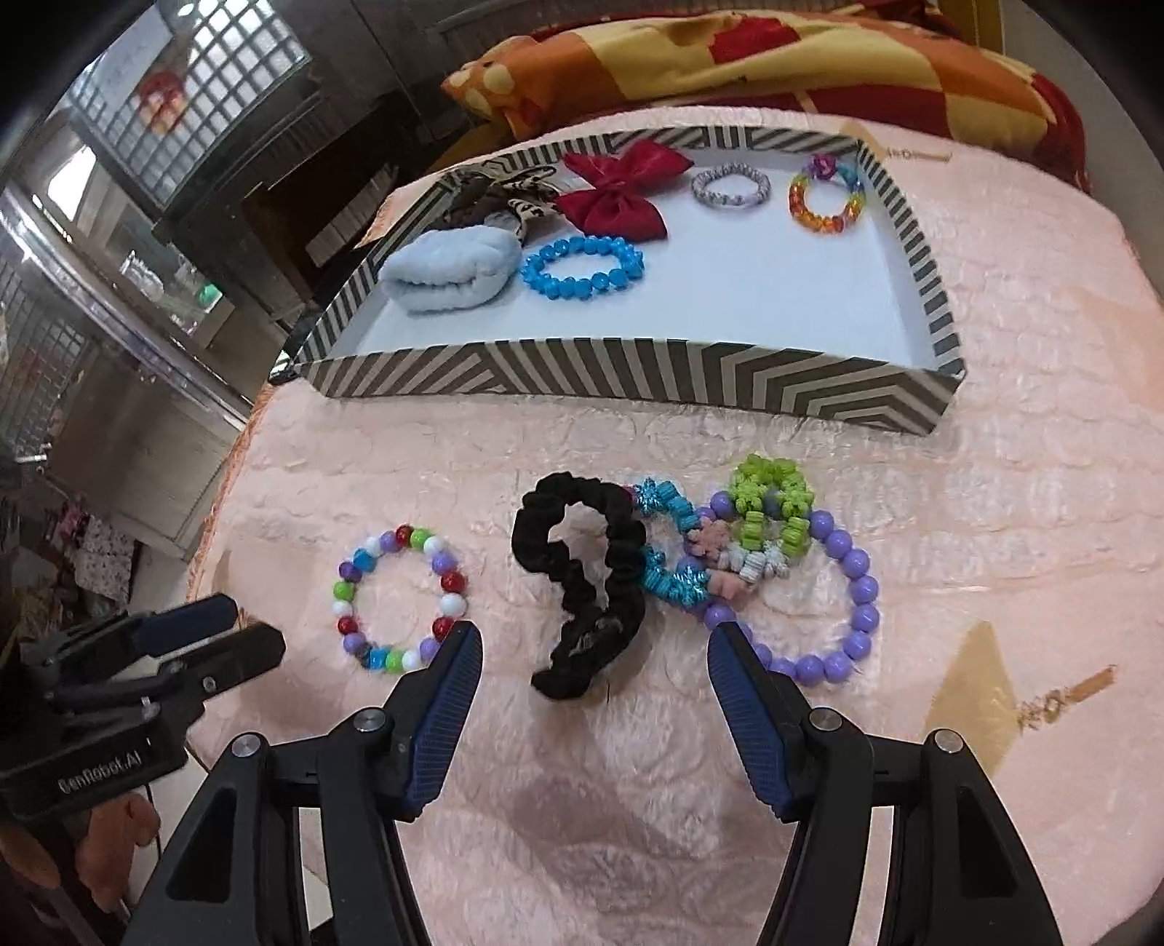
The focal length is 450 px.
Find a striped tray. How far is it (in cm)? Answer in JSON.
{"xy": [871, 392], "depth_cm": 12.3}
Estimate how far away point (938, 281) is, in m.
0.114
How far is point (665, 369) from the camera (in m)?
0.147
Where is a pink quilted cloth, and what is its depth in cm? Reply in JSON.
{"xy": [608, 816], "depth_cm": 11.8}
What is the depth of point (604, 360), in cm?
15.2
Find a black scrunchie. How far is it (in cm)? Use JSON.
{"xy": [596, 635], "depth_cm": 12.3}
